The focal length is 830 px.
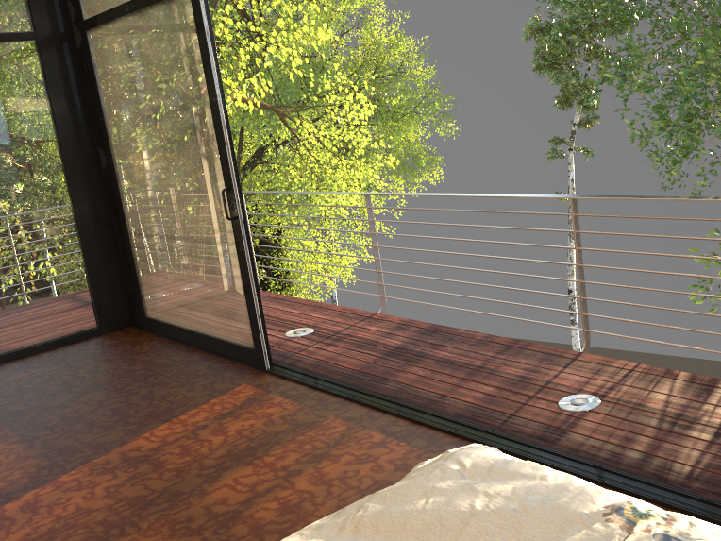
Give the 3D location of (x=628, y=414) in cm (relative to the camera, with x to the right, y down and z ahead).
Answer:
(106, 57, 322)

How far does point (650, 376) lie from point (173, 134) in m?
2.87

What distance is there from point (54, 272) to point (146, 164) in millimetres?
1131

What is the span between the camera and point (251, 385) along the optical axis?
4.34m

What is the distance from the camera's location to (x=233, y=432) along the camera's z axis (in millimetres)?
3745

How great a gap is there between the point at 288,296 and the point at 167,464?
8.98 ft

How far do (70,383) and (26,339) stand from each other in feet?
3.11

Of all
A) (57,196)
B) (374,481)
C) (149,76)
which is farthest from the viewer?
(57,196)

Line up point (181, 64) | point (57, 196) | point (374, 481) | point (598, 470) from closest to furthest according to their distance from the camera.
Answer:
point (598, 470) → point (374, 481) → point (181, 64) → point (57, 196)

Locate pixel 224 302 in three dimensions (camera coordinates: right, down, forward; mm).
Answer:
(-755, 178, 4749)

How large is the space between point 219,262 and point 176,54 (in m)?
1.13

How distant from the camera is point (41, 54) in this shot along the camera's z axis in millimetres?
5557

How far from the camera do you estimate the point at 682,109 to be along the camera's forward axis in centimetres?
831

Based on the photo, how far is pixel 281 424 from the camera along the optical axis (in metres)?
3.75

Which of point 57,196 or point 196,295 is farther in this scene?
point 57,196

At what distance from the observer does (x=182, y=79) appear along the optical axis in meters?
4.50

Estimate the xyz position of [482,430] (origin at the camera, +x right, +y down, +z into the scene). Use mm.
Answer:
(486, 635, 3295)

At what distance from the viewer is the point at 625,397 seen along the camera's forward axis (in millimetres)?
3388

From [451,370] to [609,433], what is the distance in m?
1.10

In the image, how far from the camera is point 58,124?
565 centimetres

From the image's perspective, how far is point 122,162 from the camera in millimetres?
5454

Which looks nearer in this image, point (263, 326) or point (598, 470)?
point (598, 470)

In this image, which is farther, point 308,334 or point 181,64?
point 308,334
